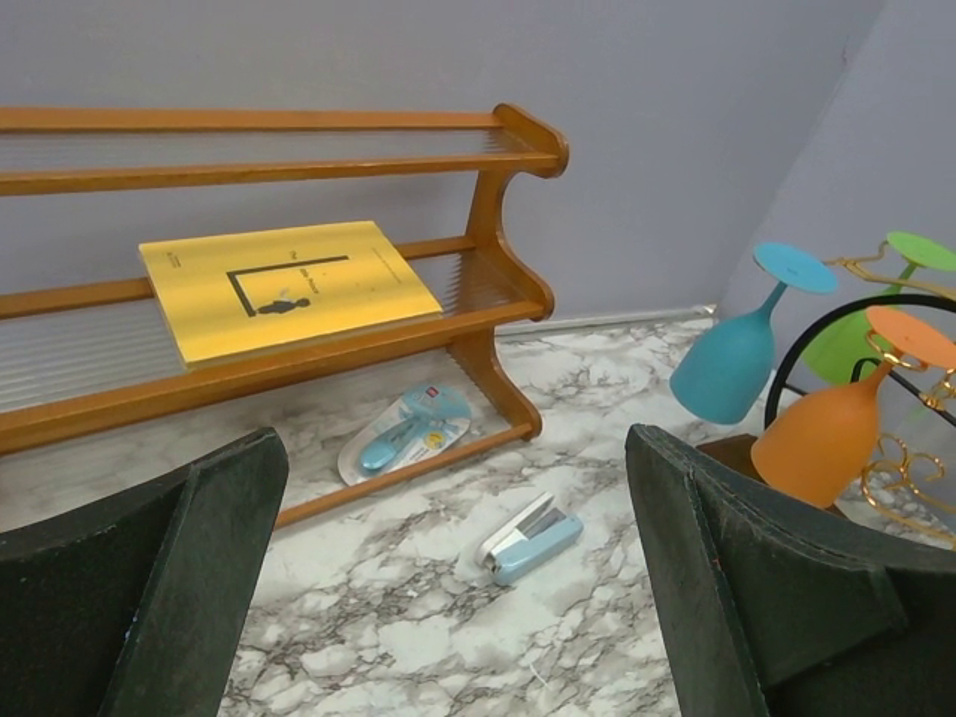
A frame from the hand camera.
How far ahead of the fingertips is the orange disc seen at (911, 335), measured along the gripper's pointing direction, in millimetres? Something like 217 millimetres.
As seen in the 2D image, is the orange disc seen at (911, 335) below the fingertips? No.
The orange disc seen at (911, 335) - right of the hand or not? yes
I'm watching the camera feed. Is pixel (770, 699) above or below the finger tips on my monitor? In the picture, pixel (770, 699) is below the finger tips.
